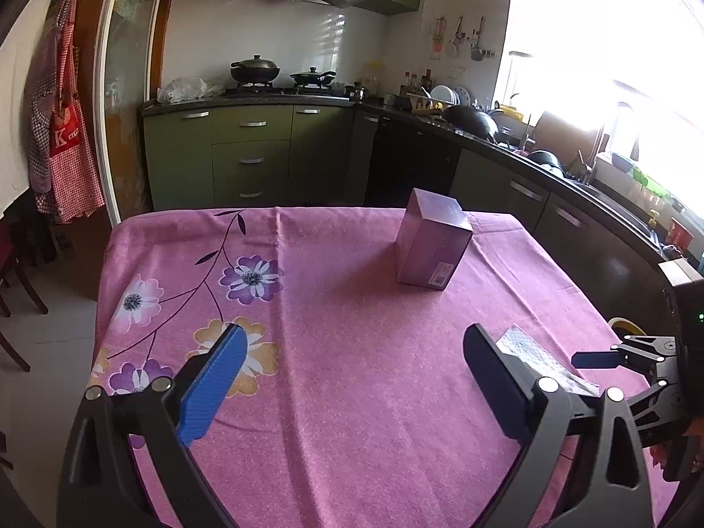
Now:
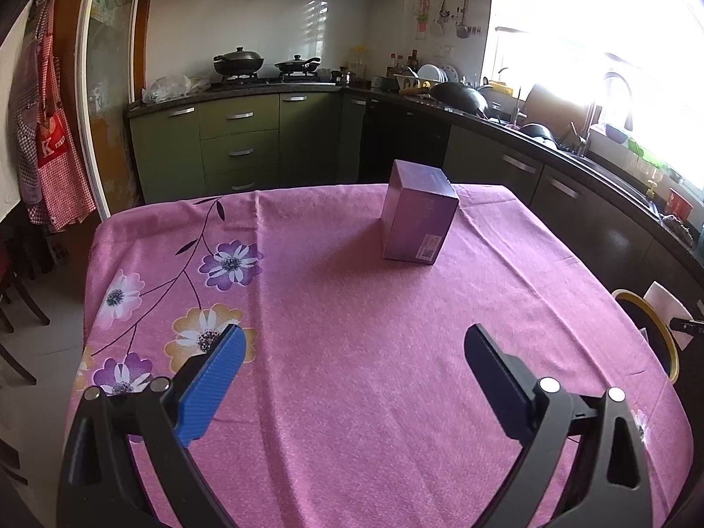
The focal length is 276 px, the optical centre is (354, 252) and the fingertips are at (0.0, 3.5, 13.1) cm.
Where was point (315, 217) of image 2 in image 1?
[334, 237]
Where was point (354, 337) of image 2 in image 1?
[371, 355]
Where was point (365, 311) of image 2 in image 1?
[381, 331]
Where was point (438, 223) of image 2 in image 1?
[452, 253]
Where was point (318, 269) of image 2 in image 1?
[337, 289]
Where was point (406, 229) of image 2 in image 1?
[421, 256]
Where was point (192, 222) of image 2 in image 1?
[213, 233]
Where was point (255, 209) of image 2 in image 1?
[276, 225]
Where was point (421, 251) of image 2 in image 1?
[434, 277]
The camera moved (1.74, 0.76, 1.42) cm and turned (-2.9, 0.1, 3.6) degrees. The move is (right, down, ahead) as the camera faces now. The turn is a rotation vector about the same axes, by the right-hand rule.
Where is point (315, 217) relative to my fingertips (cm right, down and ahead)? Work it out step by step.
In image 1: (334, 237)
Lens distortion: small
Corrected for the turn = (334, 237) rotated by (2.9, -0.1, -3.6) degrees = (332, 224)
Shift in x = 332 - 315 = 17 px
Pixels from centre = 332 - 354 = -22 px
Depth = (focal length * move right - pixels from centre * move ahead) / shift = (276 * 1.74 - (-22) * 1.42) / 17 = (480.24 - (-31.24)) / 17 = 511.48 / 17 = 30.1 cm
Right of the camera = (x - centre x) * depth / focal length = (315 - 354) * 30.1 / 276 = -4.3 cm
Down from the camera = (y - centre y) * depth / focal length = (217 - 252) * 30.1 / 276 = -3.8 cm
Offset = (right, down, depth) - fingertips = (-4.3, -3.8, 30.1) - (0.0, 3.5, 13.1) = (-4.3, -7.3, 17.0) cm
Would the fingertips close on that exact spot? no
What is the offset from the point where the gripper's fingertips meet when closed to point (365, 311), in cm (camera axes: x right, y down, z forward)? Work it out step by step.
In image 1: (381, 331)
Lens distortion: small
Corrected for the turn = (381, 331) rotated by (2.9, -0.1, -3.6) degrees = (385, 314)
Shift in x = 385 - 365 = 20 px
Pixels from centre = 385 - 354 = 31 px
Depth = (focal length * move right - pixels from centre * move ahead) / shift = (276 * 1.74 - 31 * 1.42) / 20 = (480.24 - 44.02) / 20 = 436.22 / 20 = 21.8 cm
Right of the camera = (x - centre x) * depth / focal length = (365 - 354) * 21.8 / 276 = 0.9 cm
Down from the camera = (y - centre y) * depth / focal length = (311 - 252) * 21.8 / 276 = 4.7 cm
Offset = (right, down, depth) - fingertips = (0.9, 4.7, 21.8) - (0.0, 3.5, 13.1) = (0.9, 1.2, 8.7) cm
Would the fingertips close on that exact spot? no
